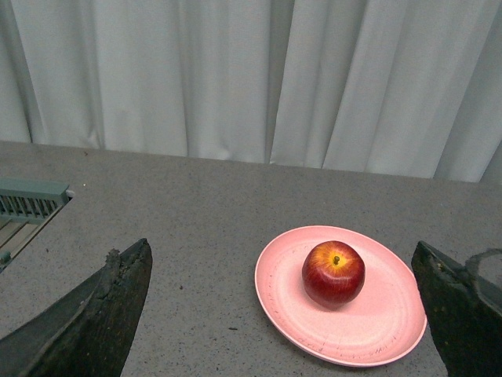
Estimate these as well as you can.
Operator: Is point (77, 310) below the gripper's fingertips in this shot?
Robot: Yes.
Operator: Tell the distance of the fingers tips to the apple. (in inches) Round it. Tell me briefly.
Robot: approx 12 inches
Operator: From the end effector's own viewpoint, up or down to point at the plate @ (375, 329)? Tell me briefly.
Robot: Go down.
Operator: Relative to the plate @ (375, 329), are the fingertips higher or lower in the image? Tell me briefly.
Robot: The fingertips are higher in the image.
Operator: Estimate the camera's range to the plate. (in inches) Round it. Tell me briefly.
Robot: Approximately 15 inches.
